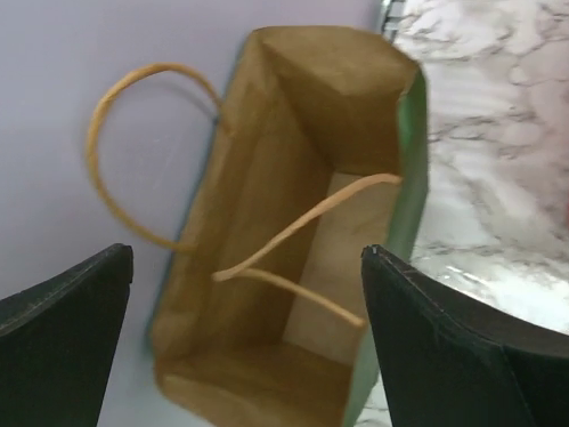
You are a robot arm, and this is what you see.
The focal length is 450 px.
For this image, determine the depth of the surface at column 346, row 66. 27.9 centimeters
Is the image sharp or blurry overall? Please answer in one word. Blurry
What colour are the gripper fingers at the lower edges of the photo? The gripper fingers are black.
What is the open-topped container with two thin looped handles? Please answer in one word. Bag
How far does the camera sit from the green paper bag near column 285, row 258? 43.6 centimeters
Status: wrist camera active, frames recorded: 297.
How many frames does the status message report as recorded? The status message reports 297 recorded frames.
